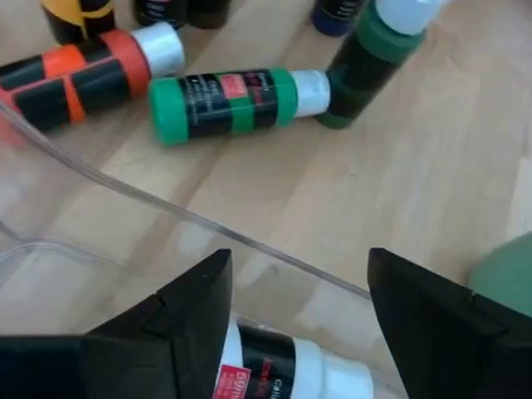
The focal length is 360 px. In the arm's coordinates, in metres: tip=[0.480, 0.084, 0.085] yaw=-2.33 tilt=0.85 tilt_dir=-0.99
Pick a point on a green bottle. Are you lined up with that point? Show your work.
Green bottle: pixel (387, 37)
Spot straight below the gripper: (244, 308)
Offset right in the image ≈ 0.049 m
Offset up in the image ≈ 0.113 m
Image right, in the arm's axes = (cos(yaw), sin(yaw)) = (cos(-2.33), sin(-2.33)) = (-0.688, -0.725)
Image up, in the arm's axes = (-sin(yaw), cos(yaw)) = (0.725, -0.688)
Move = offset right × image right + offset up × image up = 0.049 × (-0.688, -0.725) + 0.113 × (0.725, -0.688) = (0.048, -0.113) m
Target = tip + move = (0.480, 0.084) + (0.048, -0.113) = (0.528, -0.029) m
Length of the move = √(0.048² + (-0.113)²) = 0.123 m
Lined up (within 0.02 m)? 0.123 ≥ 0.02, so no
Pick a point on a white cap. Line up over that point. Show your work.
White cap: pixel (157, 38)
Spot straight below the gripper: (244, 308)
Offset right in the image ≈ -0.058 m
Offset up in the image ≈ 0.131 m
Image right, in the arm's axes = (cos(yaw), sin(yaw)) = (cos(-2.33), sin(-2.33)) = (-0.688, -0.725)
Image up, in the arm's axes = (-sin(yaw), cos(yaw)) = (0.725, -0.688)
Move = offset right × image right + offset up × image up = -0.058 × (-0.688, -0.725) + 0.131 × (0.725, -0.688) = (0.135, -0.048) m
Target = tip + move = (0.480, 0.084) + (0.135, -0.048) = (0.615, 0.036) m
Length of the move = √(0.135² + (-0.048)²) = 0.143 m
Already lined up (within 0.02 m)? 0.143 ≥ 0.02, so no
